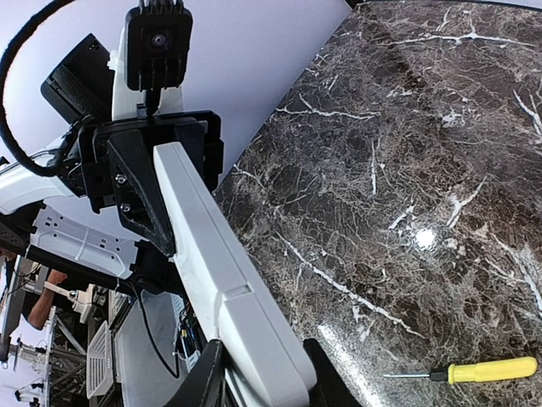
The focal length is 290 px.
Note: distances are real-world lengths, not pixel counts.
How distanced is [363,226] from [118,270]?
408 millimetres

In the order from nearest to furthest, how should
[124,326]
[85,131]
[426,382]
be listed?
[85,131] < [426,382] < [124,326]

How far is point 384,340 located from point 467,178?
196 mm

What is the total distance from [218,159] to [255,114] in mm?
507

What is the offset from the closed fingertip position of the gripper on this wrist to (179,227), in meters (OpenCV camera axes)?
(-0.034, -0.043, 0.020)

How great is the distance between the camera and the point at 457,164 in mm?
276

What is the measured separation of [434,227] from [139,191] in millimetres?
283

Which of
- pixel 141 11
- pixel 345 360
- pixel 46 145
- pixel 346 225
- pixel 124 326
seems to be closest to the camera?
pixel 141 11

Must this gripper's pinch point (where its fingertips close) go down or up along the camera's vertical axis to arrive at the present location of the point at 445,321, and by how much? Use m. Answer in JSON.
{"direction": "down", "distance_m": 0.061}

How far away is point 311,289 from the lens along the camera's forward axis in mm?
367

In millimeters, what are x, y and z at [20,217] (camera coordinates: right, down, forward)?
(-383, 21, 348)

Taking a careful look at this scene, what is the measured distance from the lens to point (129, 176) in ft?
0.47

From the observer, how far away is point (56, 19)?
400 millimetres

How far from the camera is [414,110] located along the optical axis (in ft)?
1.14

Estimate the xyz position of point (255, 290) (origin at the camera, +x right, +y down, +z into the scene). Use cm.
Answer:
(-0.2, 2.5, 8.1)

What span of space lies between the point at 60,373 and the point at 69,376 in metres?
0.12

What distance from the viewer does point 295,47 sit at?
0.63 meters

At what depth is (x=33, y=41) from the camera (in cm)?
40.0

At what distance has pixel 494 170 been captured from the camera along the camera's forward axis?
0.24 metres

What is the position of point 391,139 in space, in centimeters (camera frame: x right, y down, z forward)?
(17.5, -8.8, 36.3)

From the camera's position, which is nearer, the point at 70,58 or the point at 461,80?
the point at 70,58

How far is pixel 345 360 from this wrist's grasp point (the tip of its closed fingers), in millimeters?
247

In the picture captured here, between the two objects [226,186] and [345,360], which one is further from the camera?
[226,186]

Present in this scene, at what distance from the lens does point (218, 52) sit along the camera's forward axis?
1.890 ft

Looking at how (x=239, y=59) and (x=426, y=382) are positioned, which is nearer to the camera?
(x=426, y=382)

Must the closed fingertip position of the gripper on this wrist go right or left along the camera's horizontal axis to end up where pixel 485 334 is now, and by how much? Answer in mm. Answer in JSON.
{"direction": "right", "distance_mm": 201}

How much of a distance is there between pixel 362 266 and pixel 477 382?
0.615ft
